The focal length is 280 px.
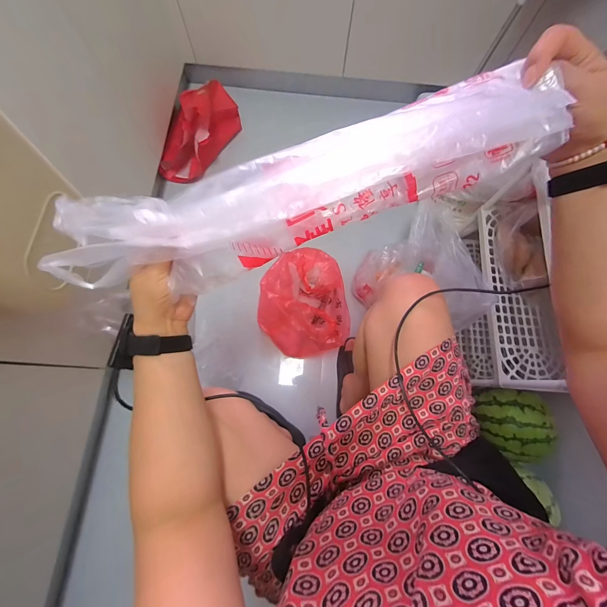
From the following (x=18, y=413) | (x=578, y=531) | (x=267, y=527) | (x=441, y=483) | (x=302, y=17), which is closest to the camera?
(x=441, y=483)

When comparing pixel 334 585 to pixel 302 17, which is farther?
pixel 302 17

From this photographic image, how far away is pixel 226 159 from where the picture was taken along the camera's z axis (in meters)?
1.178

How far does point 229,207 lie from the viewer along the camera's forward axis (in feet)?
0.880

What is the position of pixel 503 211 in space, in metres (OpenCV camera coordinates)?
(0.582, -0.267, 0.818)

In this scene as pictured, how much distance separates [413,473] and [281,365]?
628 mm

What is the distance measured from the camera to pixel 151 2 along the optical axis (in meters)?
0.870

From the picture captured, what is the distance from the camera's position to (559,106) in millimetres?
242

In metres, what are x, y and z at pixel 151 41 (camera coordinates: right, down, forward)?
(-0.493, -0.852, 0.917)

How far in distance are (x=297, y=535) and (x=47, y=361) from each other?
24.64 inches

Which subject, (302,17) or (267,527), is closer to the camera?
(267,527)

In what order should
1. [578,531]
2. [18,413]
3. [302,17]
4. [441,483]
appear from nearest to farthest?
[441,483]
[18,413]
[578,531]
[302,17]

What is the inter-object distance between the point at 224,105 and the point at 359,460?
4.196ft

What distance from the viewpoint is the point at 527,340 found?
0.736 meters

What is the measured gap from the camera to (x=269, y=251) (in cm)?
28.6

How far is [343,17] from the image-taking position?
38.45 inches

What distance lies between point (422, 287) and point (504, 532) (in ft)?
1.116

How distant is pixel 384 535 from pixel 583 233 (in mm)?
398

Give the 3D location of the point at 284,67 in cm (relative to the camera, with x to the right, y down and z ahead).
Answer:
(-7.7, -97.9, 117.1)

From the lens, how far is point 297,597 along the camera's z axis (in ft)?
0.861

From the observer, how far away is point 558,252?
0.322 meters

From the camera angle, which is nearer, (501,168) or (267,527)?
(501,168)

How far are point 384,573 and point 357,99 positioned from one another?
147.3 centimetres
